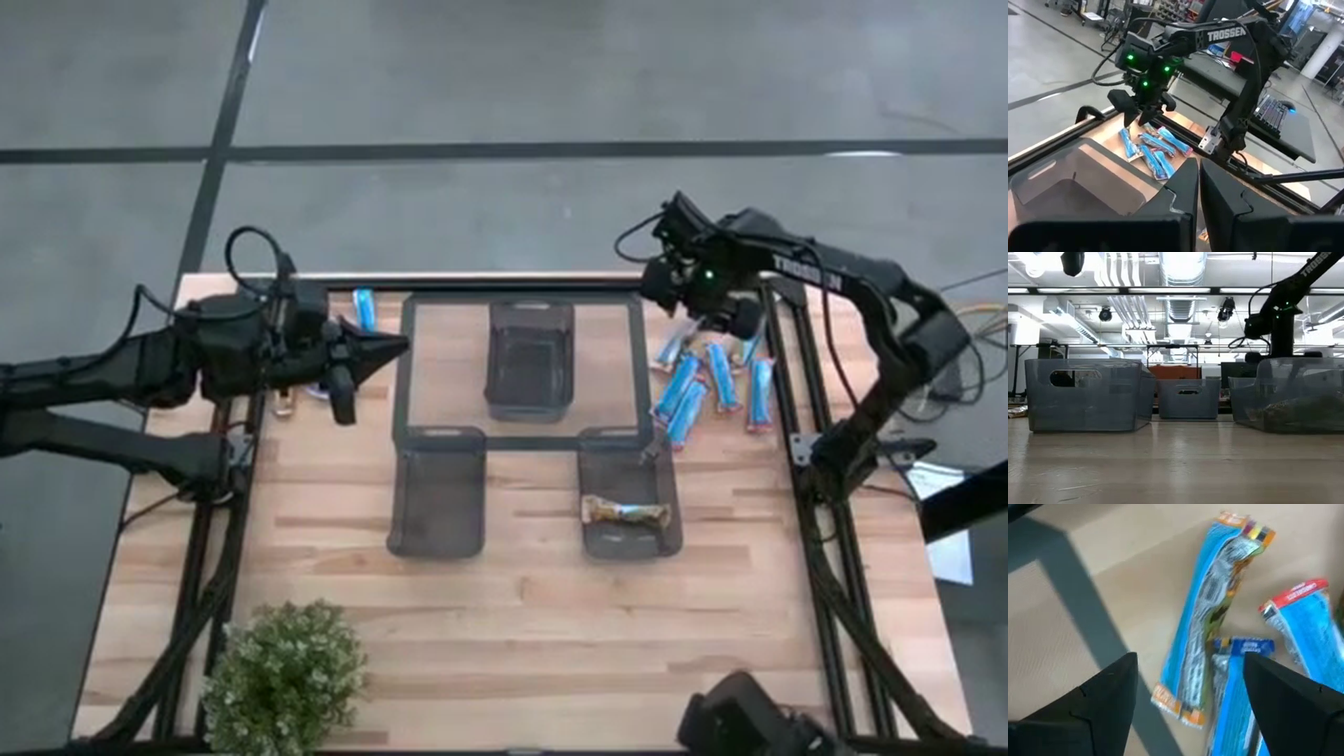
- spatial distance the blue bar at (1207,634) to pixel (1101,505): 10.2 cm.
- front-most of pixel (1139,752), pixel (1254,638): Pixel (1254,638).
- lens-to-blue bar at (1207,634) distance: 16.2 cm.
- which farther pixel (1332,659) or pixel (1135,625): Pixel (1135,625).
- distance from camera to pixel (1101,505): 15.8 cm.
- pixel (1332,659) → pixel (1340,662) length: 0.5 cm.
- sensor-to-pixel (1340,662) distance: 15.6 cm.
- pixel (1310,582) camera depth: 15.5 cm.
